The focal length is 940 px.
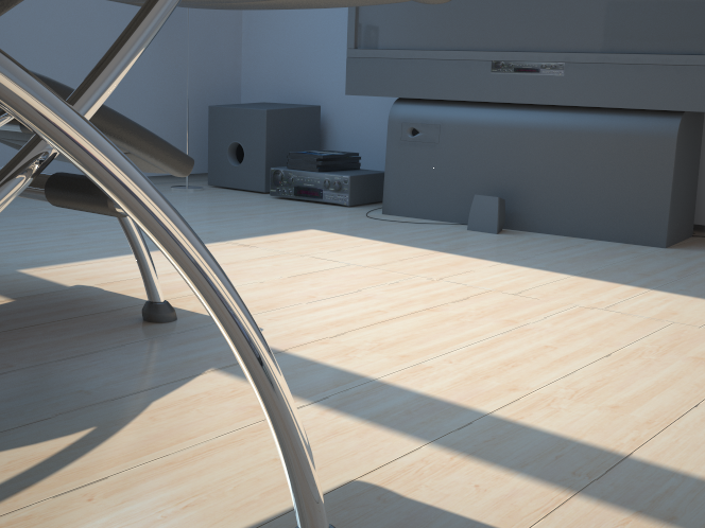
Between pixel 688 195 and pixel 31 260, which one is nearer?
pixel 31 260

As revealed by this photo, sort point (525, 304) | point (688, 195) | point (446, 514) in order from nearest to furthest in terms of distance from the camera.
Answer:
point (446, 514) < point (525, 304) < point (688, 195)

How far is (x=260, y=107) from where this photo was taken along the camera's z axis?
15.2 feet

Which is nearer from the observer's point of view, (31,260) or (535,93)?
(31,260)

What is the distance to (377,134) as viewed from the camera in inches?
185

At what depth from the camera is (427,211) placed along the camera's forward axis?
3886 millimetres

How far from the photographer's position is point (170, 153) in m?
2.14

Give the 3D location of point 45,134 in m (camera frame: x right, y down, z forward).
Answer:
(-0.23, -0.10, 0.70)

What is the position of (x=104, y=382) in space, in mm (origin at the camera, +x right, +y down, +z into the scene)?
(-429, 205, 1659)

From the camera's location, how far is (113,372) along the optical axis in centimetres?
171

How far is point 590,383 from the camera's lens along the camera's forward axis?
1.73m

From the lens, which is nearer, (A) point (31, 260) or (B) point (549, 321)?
(B) point (549, 321)

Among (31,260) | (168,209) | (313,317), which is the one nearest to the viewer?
(168,209)

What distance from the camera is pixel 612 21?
11.2 feet

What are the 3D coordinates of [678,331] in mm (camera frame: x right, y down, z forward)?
(755, 156, 2145)

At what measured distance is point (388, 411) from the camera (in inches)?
60.9

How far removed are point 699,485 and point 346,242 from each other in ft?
6.75

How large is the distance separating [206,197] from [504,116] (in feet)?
4.82

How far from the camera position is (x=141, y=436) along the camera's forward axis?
1.41 m

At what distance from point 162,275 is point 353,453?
1342 millimetres

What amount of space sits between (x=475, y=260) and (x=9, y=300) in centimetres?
141

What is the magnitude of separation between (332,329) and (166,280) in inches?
25.3

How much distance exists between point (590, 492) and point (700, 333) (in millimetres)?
1013
